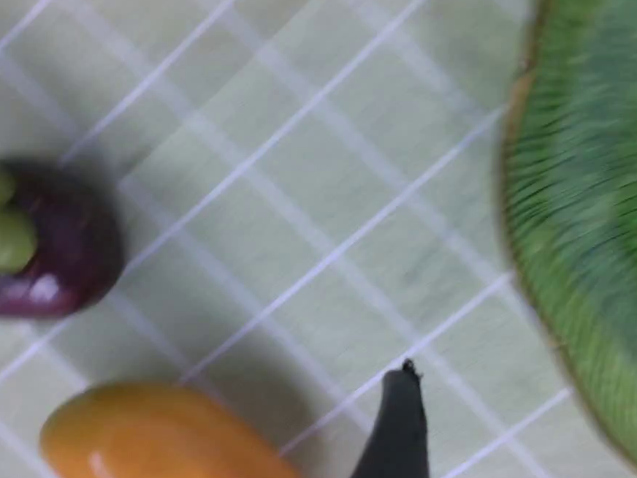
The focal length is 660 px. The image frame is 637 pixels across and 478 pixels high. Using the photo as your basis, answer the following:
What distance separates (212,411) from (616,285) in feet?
0.51

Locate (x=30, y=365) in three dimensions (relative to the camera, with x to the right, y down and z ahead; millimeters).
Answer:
(-119, 52, 275)

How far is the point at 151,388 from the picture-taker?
0.23 meters

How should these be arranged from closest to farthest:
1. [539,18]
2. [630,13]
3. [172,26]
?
1. [539,18]
2. [630,13]
3. [172,26]

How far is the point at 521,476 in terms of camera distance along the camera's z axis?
0.26 metres

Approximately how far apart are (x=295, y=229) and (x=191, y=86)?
0.223 feet

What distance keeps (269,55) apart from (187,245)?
81 millimetres

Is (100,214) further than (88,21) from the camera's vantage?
No

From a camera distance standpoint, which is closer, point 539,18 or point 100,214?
point 539,18

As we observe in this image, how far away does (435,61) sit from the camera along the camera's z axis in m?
0.25

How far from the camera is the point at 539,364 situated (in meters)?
0.26

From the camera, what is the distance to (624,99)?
0.24 metres

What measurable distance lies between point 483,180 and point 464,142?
0.054 ft

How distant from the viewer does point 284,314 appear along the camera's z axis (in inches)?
10.35

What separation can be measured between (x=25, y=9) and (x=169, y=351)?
0.470ft

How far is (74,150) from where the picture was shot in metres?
0.26

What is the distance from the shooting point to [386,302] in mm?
259

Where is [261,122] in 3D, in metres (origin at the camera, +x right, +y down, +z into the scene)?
(-0.022, -0.045, 0.258)

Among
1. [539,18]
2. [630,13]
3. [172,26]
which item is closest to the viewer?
[539,18]

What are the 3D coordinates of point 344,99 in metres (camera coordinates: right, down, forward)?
(0.010, -0.053, 0.254)

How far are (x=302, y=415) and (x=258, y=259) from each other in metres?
0.07

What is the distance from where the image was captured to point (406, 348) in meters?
0.26

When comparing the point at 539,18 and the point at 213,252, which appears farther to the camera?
the point at 213,252
